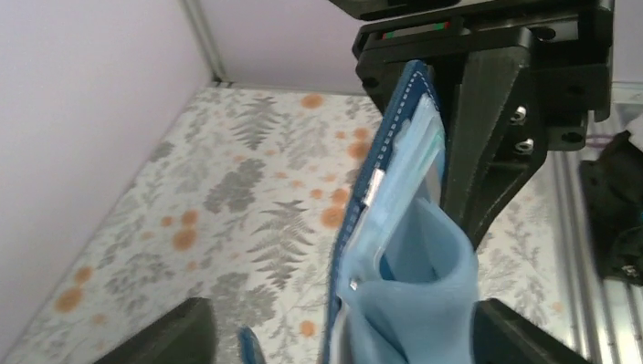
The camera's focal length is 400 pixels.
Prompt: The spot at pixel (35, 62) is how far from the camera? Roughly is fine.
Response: Approx. 21 in

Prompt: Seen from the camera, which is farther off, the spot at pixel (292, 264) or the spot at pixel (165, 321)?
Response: The spot at pixel (292, 264)

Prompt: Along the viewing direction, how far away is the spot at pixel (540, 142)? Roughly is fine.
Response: Approx. 6 in

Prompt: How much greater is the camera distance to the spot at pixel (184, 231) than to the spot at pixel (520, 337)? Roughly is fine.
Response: Approx. 23 in

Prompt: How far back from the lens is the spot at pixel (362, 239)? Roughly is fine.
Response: Approx. 4 in

